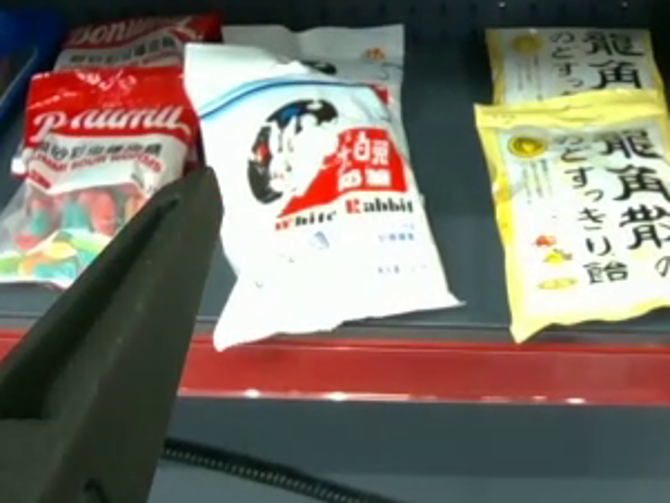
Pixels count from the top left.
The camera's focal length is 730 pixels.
Q1. Taking 40 millimeters as the threshold, is point (83, 383) beyond it from the camera? Format: JSON
A1. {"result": true}

Q2. What's the straight distance from point (550, 205) over to point (32, 45) (mm)? Roughly is fine. Format: JSON
A2. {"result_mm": 371}

Q3. I'd like the distance from the camera to point (50, 403). Give it in mm. Roughly is fine. Format: JSON
A3. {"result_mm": 88}

Q4. checking depth order, point (550, 205) or point (83, 435) nearer the camera? Format: JSON
A4. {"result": "point (83, 435)"}

Q5. What's the distance to point (392, 248) from the camera position (mm)? Roughly is fine. Format: JSON
A5. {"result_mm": 358}

